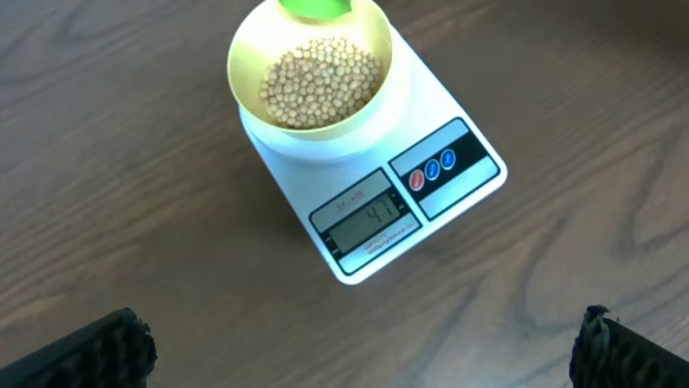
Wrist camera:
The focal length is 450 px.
What's the distance from my viewpoint to the point at (357,355)? (Unit: cm) Reply in plain English.
From where the picture was taken, the point at (357,355) is about 32.8 cm away.
camera to the point at (57,286) distance pls
(Unit: cm) Reply in plain English.
The distance between the lens and the point at (57,286) is 38.3 cm.
What's the range from the camera to the point at (447,123)? (Unit: cm) Reply in plain English.
From the viewpoint of this photo, the point at (447,123) is 34.8 cm away.
camera to the point at (367,306) distance pls
(Unit: cm) Reply in plain English.
The distance from the camera to the point at (367,306) comes out to 33.7 cm.
